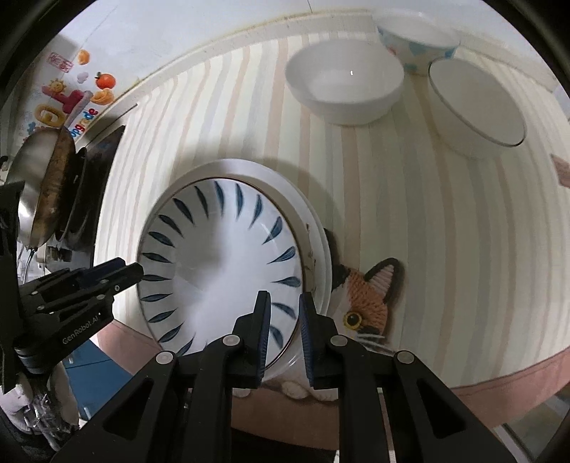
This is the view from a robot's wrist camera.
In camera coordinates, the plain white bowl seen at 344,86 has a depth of 206 mm.
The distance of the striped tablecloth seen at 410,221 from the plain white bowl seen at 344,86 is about 175 mm.
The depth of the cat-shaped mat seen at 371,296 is 169 mm.
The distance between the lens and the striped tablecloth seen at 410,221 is 169 mm.
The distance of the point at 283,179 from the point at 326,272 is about 74 mm.
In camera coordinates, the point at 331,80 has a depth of 212 mm.
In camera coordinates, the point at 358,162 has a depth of 189 mm.
